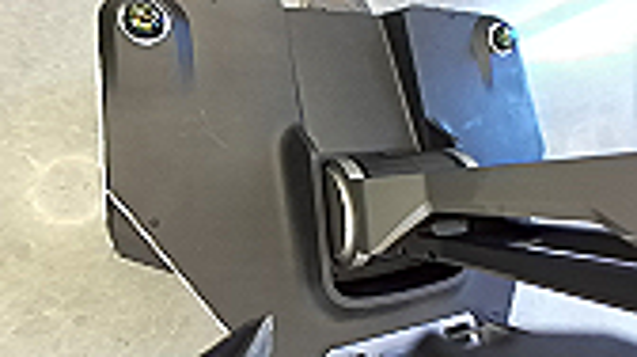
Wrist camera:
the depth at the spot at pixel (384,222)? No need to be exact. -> Around 12 inches.
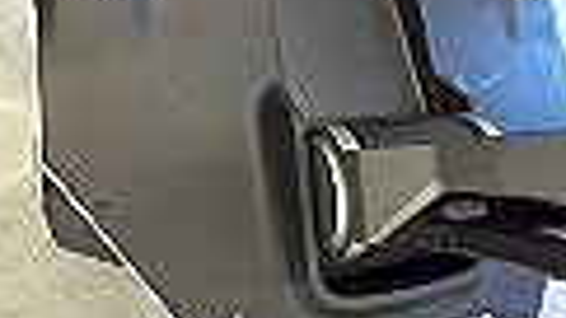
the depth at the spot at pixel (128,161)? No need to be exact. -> Around 15 inches.
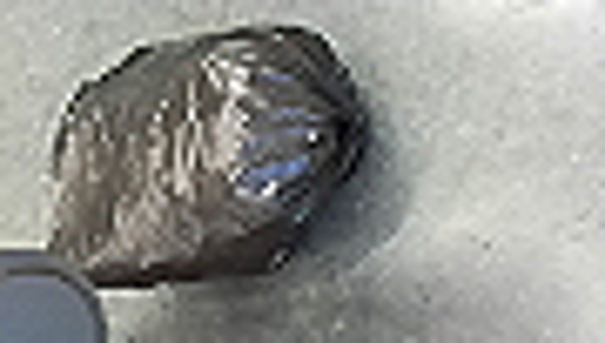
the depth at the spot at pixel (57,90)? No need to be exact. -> Around 41 inches.
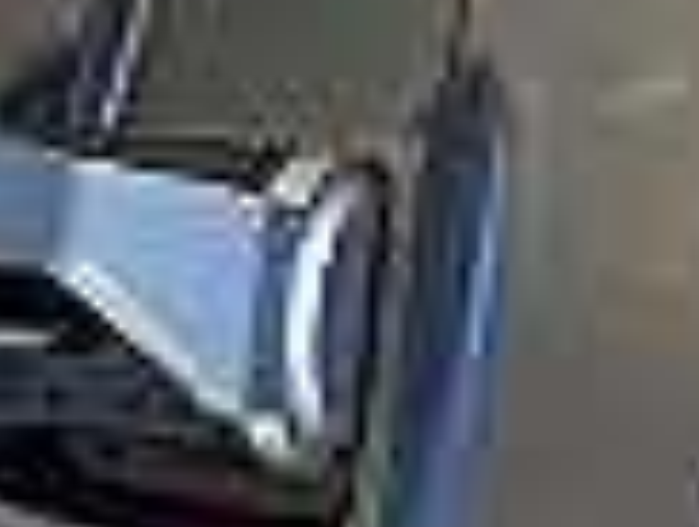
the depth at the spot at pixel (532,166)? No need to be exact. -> Around 16 inches.
